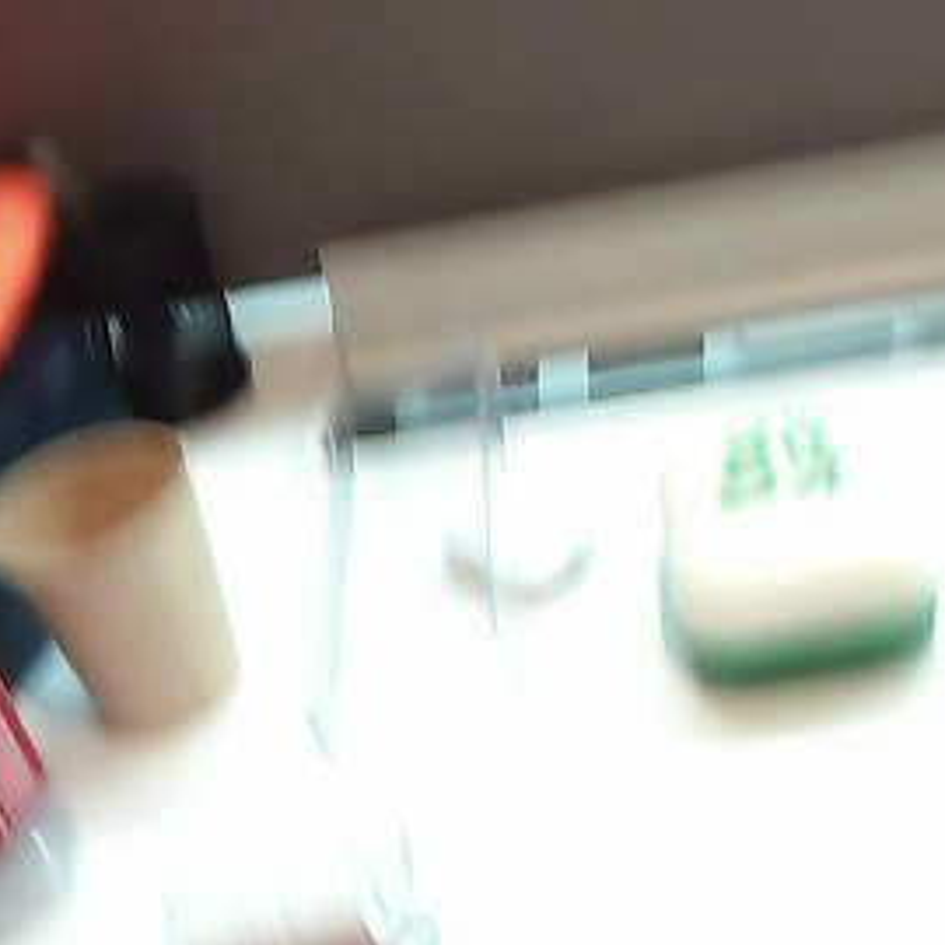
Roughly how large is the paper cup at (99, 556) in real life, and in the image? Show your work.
Physical size ≈ 10.6 cm
Edge pixels: (67, 438), (146, 725)
Size in pixels = √((146 − 67)² + (725 − 438)²) = 298 px
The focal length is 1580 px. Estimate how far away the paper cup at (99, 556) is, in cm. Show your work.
Depth = focal length × physical size ÷ size in pixels = 1580 × 10.6 ÷ 298 = 56.2 cm
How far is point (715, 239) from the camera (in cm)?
75.6
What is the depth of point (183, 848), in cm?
52.3
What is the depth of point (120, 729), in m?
0.58
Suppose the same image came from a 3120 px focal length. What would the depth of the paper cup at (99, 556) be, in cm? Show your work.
Depth = focal length × physical size ÷ size in pixels = 3120 × 10.6 ÷ 298 = 111.0 cm
